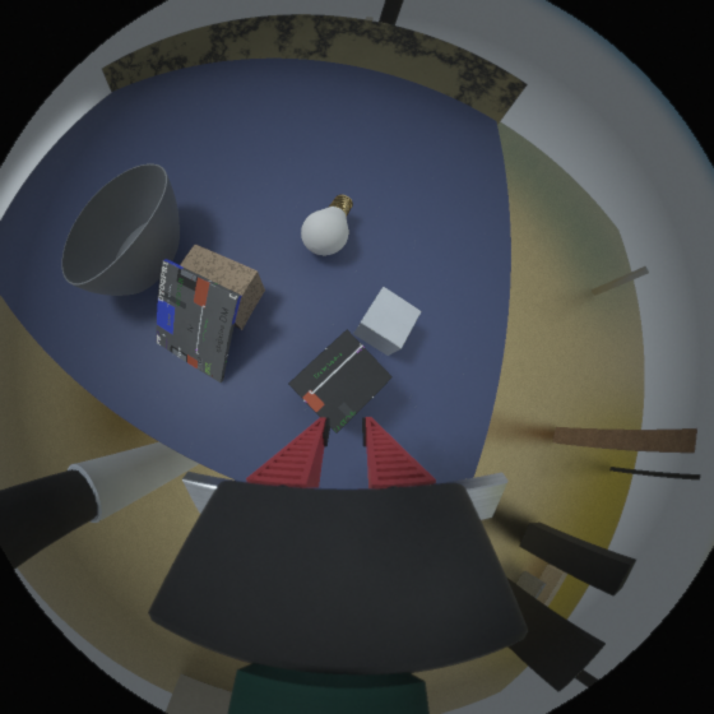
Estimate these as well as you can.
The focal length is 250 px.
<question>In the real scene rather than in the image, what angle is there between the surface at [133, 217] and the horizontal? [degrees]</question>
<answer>69</answer>
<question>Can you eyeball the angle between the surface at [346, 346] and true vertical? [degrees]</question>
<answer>90</answer>
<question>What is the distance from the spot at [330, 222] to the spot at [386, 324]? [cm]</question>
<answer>12.4</answer>
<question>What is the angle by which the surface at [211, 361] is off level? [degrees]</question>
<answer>39</answer>
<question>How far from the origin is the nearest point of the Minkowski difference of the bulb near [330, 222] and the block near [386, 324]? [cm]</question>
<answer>6.9</answer>
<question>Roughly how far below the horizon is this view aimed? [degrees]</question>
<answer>77</answer>
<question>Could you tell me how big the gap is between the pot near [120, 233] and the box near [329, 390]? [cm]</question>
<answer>21.0</answer>
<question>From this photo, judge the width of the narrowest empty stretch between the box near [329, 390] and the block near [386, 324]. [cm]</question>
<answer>2.4</answer>
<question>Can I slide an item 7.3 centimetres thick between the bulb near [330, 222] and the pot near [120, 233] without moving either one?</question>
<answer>Yes.</answer>
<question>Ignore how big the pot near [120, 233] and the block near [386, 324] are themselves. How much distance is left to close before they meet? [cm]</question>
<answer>23.9</answer>
